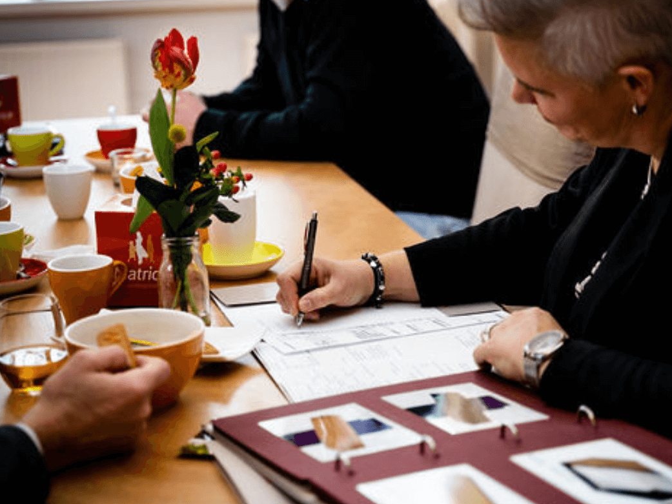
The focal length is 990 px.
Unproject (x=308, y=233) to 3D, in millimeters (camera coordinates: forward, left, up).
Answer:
(1316, 37, 25)

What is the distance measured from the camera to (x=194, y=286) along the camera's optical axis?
1.17 metres

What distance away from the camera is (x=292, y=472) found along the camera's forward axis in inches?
31.3

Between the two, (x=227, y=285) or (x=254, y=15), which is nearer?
(x=227, y=285)

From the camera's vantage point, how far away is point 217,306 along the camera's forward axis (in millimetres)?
1323

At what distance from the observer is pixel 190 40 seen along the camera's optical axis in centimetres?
119

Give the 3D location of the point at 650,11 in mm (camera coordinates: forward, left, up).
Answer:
(981, -313, 240)

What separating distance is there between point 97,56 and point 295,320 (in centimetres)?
327

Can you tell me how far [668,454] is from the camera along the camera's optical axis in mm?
809

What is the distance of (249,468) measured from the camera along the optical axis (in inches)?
33.9

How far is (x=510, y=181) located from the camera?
2243 mm

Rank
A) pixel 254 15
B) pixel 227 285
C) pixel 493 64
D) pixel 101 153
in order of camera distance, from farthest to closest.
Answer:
pixel 254 15 → pixel 493 64 → pixel 101 153 → pixel 227 285

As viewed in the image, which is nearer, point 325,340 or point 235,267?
point 325,340

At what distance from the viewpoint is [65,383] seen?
34.6 inches

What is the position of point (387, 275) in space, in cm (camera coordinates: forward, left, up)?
(135, -7, -3)

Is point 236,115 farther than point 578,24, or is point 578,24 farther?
point 236,115

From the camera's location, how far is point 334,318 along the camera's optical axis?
4.17 feet

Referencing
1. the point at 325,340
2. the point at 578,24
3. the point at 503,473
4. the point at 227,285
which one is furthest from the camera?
the point at 227,285

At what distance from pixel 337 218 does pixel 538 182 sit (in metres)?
0.55

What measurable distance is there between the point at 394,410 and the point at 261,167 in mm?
1366

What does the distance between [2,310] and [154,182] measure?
0.72ft

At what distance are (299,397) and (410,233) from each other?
27.1 inches

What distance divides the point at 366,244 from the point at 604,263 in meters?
0.51
